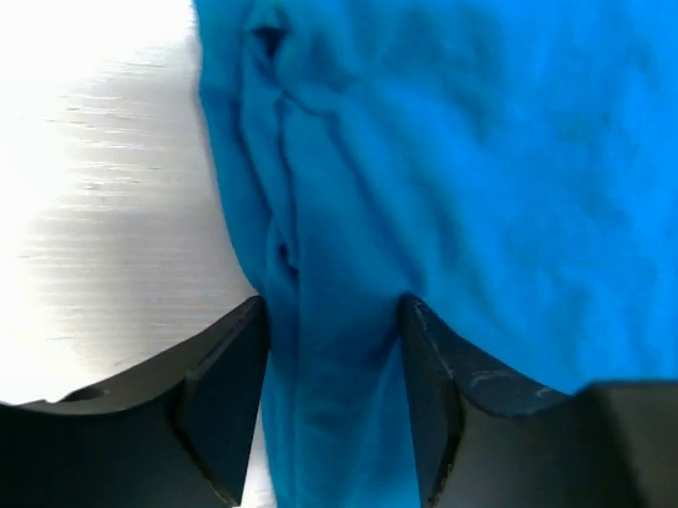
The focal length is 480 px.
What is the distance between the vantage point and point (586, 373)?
6.23 inches

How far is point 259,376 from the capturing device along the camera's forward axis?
136mm

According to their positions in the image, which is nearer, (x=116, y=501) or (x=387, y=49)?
(x=116, y=501)

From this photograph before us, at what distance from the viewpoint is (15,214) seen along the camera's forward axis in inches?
4.83

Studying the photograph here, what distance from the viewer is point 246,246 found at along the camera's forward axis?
0.437 feet

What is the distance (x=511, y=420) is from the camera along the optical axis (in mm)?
45

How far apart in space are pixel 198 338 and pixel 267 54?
0.224 feet

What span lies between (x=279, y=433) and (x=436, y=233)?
0.080 metres

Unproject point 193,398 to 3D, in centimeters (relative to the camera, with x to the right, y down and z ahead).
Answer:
(-2.5, 2.5, 8.2)

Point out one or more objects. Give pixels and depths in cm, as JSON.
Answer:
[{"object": "blue cloth", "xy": [335, 358], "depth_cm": 14.2}]

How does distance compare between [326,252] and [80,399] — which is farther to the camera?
[326,252]

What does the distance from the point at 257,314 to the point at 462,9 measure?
94 mm

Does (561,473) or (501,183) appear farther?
(501,183)

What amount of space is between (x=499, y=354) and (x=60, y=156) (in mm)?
136

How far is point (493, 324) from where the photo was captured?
0.148 metres

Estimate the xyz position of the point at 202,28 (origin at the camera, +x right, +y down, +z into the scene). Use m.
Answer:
(-0.032, -0.052, 0.112)

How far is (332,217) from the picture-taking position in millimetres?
127

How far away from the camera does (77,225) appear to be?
127mm
